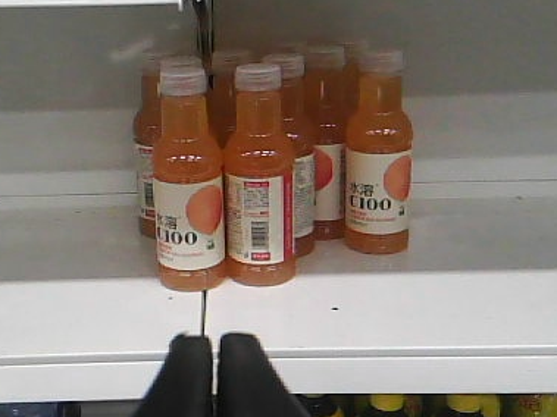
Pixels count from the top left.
Pixel (250, 314) has a depth from the camera of 61.7 centimeters.
Measured from the camera, pixel (335, 269) is 70.2 centimeters away.
Of the pair pixel (299, 229) and pixel (231, 353), the one farther out is pixel (299, 229).
